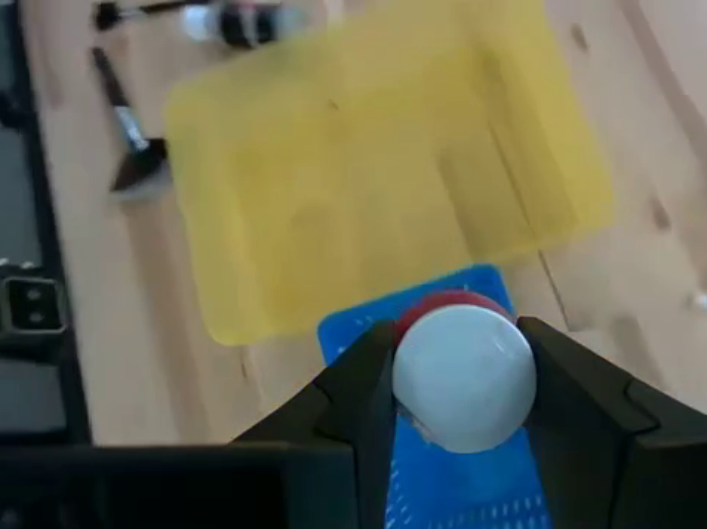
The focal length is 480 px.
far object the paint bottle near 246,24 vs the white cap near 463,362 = paint bottle
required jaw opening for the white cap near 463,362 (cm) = 2.6
